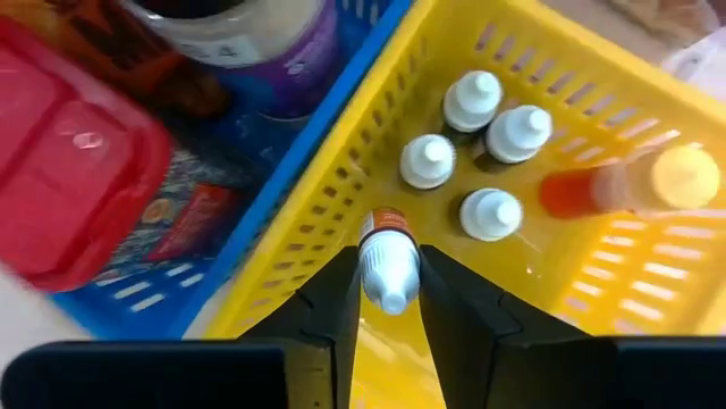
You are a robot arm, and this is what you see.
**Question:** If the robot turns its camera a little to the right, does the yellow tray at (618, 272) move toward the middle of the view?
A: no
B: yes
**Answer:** B

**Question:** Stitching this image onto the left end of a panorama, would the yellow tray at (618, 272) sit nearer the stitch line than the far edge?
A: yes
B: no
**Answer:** A

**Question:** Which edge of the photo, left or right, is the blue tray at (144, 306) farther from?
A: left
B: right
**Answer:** B

